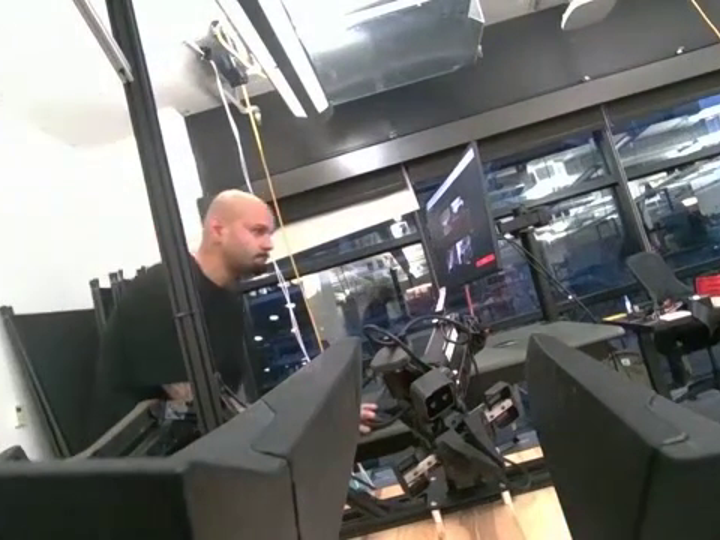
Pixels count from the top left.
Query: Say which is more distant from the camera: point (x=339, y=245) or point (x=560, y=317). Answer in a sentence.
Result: Comparing how far point (x=339, y=245) and point (x=560, y=317) are from the camera, the farther is point (x=339, y=245).
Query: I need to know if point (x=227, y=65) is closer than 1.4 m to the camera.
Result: no
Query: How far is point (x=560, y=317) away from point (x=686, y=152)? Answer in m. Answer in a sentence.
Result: The estimated distance from point (x=686, y=152) to point (x=560, y=317) is 2.95 m.
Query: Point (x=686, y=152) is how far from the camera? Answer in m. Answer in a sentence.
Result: The scene depth at point (x=686, y=152) is 3.55 m.
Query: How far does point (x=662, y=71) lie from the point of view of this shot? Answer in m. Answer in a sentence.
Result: The depth of point (x=662, y=71) is 3.49 m.
